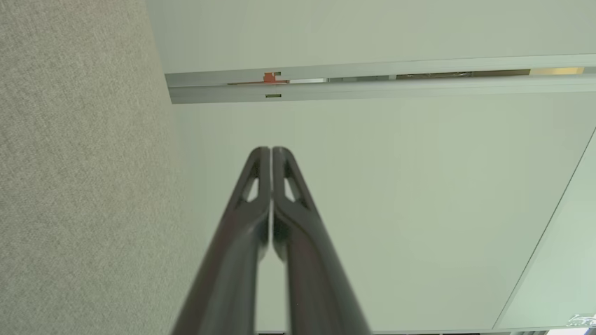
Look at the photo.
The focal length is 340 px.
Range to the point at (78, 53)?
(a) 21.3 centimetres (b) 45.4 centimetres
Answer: a
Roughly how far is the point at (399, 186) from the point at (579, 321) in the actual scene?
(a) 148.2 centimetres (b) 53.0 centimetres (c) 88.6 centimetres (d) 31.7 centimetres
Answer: c
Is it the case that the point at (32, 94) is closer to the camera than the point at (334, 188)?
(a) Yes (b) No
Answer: a
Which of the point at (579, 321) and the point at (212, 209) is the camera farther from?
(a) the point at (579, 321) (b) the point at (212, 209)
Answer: a
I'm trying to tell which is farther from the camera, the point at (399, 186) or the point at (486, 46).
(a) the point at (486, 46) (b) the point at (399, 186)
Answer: b
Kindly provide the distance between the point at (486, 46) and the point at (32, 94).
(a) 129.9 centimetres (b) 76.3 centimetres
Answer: b
